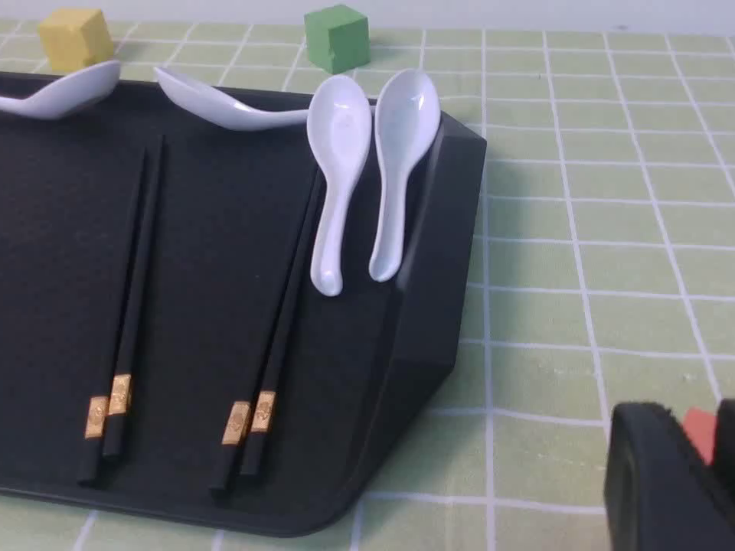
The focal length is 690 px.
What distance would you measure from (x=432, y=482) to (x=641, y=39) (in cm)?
40.6

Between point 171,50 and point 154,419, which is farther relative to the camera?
point 171,50

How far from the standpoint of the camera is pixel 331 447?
264 millimetres

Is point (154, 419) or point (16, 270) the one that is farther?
point (16, 270)

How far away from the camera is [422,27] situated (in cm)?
53.8

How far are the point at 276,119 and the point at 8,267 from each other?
0.548 ft

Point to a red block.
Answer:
(698, 438)

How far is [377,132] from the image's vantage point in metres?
0.393

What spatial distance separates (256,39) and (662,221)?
329 millimetres

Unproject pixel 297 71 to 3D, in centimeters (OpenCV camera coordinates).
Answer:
(-4.9, -14.3, 49.0)

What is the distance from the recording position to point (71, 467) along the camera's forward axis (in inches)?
10.33

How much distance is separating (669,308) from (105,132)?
0.334 m

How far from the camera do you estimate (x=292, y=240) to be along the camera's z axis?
350mm

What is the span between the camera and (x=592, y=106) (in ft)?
1.464

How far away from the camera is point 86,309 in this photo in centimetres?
32.0

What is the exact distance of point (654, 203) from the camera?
37.0 cm

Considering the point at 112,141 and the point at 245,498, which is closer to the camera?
the point at 245,498

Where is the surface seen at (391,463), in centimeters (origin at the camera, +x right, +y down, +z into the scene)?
(0.9, 7.1, 26.0)
